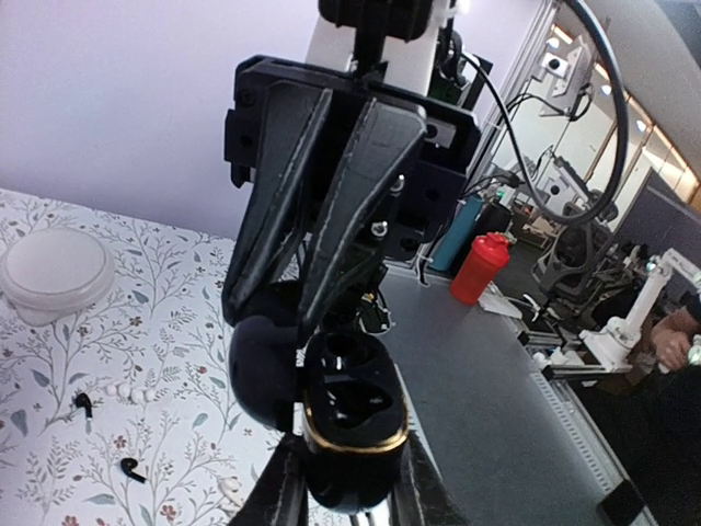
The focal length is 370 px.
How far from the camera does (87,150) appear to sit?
1.867 ft

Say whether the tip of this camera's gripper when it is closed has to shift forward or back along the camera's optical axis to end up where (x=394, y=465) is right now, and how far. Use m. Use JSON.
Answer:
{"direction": "back", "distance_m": 0.027}

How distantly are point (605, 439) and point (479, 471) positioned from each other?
383mm

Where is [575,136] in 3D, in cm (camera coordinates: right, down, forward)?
(269.3, -143.3, 368.5)

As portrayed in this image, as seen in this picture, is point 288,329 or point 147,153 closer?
point 288,329

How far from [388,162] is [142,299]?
0.482m

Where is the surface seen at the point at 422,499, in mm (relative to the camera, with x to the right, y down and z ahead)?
(14, 45, 59)

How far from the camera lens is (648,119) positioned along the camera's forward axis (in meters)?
3.372

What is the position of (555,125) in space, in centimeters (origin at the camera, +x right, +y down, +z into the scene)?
(226.8, -144.0, 345.8)

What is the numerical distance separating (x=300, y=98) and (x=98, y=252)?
0.504 m

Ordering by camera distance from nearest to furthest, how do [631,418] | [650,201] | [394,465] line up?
1. [394,465]
2. [631,418]
3. [650,201]

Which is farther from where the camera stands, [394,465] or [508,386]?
[508,386]

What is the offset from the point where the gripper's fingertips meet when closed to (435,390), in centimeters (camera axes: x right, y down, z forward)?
(13.8, 15.6, 45.7)

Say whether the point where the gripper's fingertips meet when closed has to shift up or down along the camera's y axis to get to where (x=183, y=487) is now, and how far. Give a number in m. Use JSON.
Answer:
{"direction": "down", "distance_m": 0.170}

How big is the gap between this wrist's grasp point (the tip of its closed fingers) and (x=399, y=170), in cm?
8.2

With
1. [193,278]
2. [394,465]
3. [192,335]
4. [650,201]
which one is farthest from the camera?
[650,201]

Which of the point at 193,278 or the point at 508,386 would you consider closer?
the point at 193,278

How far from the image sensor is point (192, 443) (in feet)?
1.106

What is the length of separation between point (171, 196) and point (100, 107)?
8.82 inches

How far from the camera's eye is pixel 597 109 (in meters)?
3.533

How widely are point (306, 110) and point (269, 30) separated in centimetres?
55.5

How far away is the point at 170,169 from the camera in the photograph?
2.076ft

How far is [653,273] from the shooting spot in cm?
81.7

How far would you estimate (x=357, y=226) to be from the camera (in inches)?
3.93

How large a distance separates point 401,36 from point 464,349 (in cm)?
66.1

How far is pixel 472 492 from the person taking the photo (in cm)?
40.0

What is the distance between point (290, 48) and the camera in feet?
1.850
